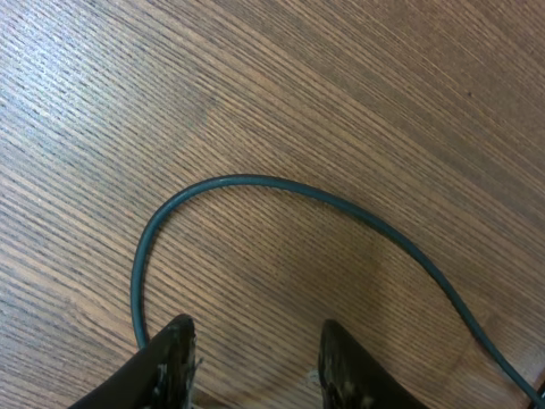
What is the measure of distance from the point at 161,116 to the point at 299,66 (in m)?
0.06

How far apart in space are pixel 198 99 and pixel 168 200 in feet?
0.13

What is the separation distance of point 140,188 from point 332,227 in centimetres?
8.0

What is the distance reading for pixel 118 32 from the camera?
13.5 cm

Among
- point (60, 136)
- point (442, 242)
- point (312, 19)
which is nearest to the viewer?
point (60, 136)

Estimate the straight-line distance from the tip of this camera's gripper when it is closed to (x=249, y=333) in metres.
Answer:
0.06

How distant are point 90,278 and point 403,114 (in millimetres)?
147

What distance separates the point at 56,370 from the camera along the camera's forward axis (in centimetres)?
13.6

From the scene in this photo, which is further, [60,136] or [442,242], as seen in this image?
[442,242]

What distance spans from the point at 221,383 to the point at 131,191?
87 millimetres

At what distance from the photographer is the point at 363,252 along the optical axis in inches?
6.44

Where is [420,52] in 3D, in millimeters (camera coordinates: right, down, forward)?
(66, -67, 165)

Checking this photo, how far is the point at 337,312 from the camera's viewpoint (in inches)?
6.39

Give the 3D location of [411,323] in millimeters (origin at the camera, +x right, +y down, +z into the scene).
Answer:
(64, 55, 171)

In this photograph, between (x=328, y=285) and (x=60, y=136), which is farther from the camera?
(x=328, y=285)

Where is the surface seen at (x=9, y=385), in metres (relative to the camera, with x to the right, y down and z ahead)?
(-0.098, 0.067, 0.132)

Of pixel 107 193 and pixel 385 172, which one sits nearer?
pixel 107 193

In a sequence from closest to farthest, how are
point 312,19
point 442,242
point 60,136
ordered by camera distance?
point 60,136 → point 312,19 → point 442,242

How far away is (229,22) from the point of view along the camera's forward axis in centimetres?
14.4

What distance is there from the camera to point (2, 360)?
0.431ft

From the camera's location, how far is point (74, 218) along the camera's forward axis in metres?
0.14

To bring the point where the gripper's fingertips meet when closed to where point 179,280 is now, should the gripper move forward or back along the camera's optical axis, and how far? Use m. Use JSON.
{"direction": "forward", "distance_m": 0.050}

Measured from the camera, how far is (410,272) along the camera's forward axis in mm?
170

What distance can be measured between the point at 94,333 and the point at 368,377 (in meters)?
0.12

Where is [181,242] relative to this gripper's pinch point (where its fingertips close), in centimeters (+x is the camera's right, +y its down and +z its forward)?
(-3.2, -1.9, 4.9)

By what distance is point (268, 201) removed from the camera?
15.2 centimetres

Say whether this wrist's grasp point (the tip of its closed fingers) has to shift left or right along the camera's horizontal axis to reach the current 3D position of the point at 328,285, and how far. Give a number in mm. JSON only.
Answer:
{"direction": "right", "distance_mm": 28}
